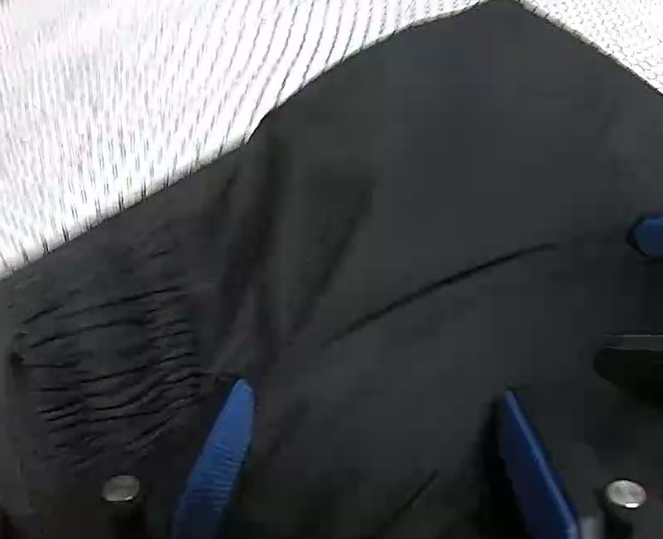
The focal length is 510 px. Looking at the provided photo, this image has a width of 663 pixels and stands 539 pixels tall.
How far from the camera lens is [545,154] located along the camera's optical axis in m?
0.163

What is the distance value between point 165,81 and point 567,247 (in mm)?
224

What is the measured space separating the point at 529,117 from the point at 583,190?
0.037m

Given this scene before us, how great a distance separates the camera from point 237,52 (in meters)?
0.276

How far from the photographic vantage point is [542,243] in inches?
5.68

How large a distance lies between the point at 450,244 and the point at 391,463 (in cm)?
6.4

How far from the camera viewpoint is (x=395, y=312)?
0.134 meters

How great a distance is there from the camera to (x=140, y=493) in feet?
0.242

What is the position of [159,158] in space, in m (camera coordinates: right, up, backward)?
(-0.080, 0.051, -0.225)

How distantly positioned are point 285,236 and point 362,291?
3.0 centimetres

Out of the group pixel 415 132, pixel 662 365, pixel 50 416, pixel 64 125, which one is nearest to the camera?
pixel 662 365

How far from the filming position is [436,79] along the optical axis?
184 mm

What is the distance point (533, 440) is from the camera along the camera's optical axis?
90 millimetres

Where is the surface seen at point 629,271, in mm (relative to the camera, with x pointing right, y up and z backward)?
(90, -1, -138)

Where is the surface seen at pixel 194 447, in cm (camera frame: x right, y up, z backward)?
(-2.6, -3.3, -8.9)

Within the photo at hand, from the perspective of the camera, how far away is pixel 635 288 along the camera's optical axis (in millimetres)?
135

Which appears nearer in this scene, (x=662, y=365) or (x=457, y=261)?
(x=662, y=365)

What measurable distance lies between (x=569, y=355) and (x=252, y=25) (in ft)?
0.881

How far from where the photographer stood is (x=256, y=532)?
107mm

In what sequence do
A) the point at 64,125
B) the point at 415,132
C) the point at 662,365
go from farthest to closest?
the point at 64,125 → the point at 415,132 → the point at 662,365

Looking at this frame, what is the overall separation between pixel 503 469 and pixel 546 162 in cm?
10.3

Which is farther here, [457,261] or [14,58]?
[14,58]

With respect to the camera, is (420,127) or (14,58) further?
(14,58)
